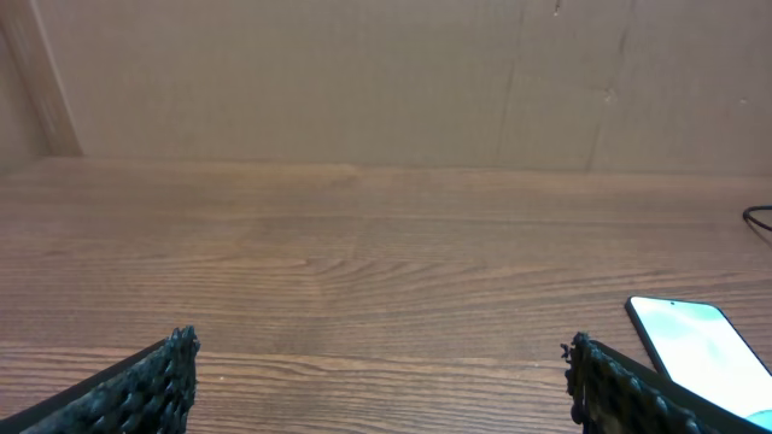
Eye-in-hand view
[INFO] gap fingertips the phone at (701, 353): 13 in
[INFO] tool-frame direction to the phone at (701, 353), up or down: down
